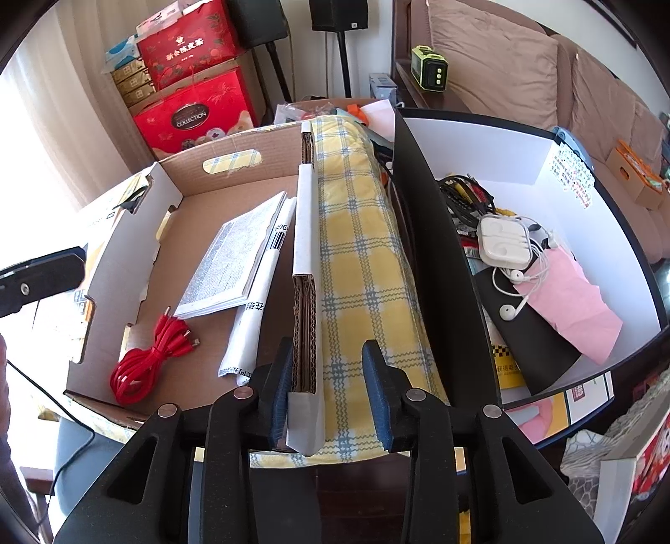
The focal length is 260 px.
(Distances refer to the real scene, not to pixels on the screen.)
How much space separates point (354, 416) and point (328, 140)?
0.30 metres

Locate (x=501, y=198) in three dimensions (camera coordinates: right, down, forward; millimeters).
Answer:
(266, -124, 320)

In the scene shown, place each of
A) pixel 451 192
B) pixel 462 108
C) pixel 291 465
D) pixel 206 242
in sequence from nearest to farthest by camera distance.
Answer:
pixel 291 465
pixel 206 242
pixel 451 192
pixel 462 108

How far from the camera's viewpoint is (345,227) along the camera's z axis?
0.705ft

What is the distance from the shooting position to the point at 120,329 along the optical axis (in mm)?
166

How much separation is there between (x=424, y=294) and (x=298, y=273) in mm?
145

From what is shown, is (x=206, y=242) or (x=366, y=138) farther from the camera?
(x=366, y=138)

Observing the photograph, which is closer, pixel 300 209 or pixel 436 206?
pixel 300 209

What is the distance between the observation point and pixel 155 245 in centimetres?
22.2

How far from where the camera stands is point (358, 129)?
1.051 ft

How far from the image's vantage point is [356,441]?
0.422 feet

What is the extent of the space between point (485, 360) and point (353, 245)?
0.429ft

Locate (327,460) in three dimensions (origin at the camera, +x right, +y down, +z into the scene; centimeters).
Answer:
(-0.1, 10.9, 12.6)

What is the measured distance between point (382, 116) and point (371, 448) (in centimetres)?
76.6

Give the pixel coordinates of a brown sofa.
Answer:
(502, 70)

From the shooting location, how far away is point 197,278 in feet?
0.56

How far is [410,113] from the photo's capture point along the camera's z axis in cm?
26.7

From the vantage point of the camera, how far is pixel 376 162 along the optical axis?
294mm
